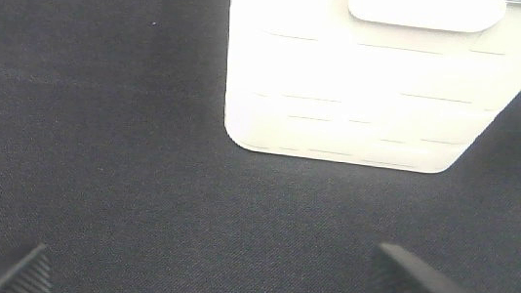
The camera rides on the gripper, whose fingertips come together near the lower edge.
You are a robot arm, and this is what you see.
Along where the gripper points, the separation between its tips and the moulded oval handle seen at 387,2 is 20.2 cm.
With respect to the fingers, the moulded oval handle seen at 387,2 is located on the right.
